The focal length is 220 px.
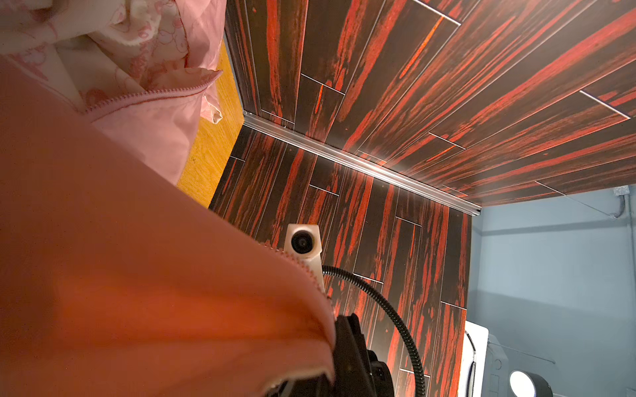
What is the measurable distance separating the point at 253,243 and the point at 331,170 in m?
0.71

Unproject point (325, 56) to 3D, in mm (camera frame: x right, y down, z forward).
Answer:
(-5, -272, 443)

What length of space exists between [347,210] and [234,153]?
1.386 feet

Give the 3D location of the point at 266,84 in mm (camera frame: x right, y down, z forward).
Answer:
(-161, -289, 581)

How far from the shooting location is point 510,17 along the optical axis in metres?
0.30

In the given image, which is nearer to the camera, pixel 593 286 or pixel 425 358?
pixel 425 358

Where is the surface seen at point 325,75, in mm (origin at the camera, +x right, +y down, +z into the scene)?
(-7, -260, 488)

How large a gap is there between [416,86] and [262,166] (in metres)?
0.51

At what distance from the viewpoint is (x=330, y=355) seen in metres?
0.07

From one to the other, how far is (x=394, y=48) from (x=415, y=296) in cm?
69.9

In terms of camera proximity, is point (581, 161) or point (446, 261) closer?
point (581, 161)

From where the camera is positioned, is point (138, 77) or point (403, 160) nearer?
point (138, 77)

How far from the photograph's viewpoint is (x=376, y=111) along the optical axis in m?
0.54

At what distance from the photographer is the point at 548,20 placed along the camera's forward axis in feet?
0.94

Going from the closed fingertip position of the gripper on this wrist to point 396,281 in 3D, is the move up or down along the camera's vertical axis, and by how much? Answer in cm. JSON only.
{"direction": "down", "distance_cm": 20.3}

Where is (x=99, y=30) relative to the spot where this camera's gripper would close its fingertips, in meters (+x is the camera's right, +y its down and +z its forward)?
(-0.186, -0.182, 0.088)

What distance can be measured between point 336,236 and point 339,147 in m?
0.29

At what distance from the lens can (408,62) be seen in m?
0.40

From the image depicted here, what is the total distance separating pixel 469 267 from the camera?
0.84 m

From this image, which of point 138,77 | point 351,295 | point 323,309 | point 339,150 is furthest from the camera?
point 339,150

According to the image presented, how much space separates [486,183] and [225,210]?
0.82 metres

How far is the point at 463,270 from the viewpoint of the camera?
831mm

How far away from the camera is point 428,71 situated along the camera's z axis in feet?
1.32

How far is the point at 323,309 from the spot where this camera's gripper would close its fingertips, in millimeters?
9

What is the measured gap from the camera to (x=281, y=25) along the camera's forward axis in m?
0.41

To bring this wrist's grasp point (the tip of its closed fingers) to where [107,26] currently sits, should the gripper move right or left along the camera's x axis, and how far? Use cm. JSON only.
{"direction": "left", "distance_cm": 18.2}

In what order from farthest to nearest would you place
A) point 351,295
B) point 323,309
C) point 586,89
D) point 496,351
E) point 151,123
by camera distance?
point 496,351 → point 351,295 → point 586,89 → point 151,123 → point 323,309
